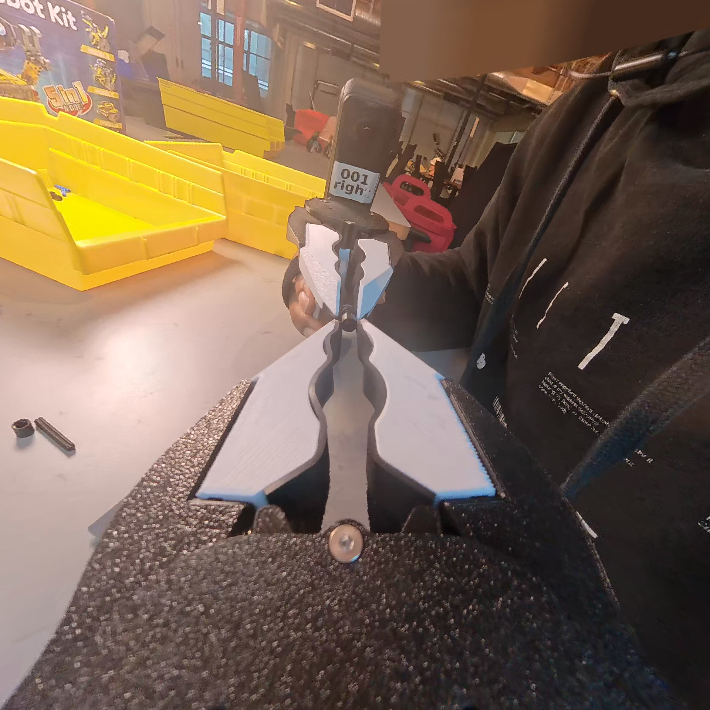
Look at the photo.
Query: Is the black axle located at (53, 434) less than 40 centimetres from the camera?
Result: Yes
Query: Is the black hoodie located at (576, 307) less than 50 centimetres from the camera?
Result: Yes
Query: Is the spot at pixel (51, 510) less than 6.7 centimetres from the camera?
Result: No
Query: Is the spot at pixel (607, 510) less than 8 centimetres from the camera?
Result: No
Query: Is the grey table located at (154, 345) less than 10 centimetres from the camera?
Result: No
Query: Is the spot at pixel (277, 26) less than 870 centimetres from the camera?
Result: Yes
